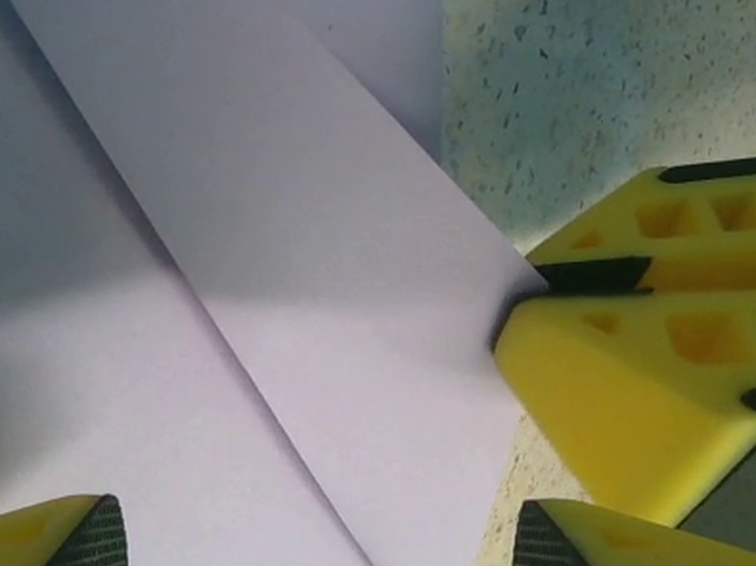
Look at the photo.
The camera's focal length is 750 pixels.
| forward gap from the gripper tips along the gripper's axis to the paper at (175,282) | 30 mm |
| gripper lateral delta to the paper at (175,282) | 22 mm to the left |
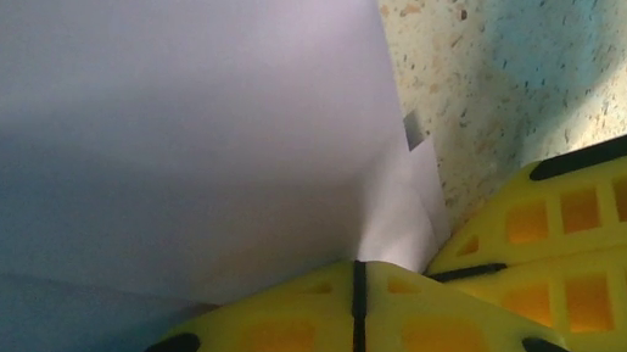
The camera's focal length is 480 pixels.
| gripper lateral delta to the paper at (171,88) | 24 mm to the left |
